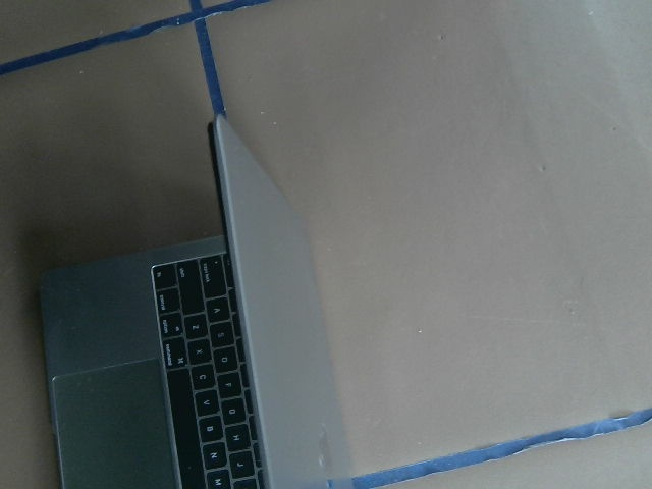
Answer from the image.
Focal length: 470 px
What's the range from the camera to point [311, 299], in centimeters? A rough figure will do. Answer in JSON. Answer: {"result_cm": 33}
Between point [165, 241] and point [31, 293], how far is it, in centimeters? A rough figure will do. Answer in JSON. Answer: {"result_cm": 12}
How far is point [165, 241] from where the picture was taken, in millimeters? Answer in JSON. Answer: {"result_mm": 385}
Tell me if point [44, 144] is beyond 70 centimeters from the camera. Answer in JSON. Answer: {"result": false}
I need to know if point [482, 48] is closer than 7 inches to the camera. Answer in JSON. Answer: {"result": false}
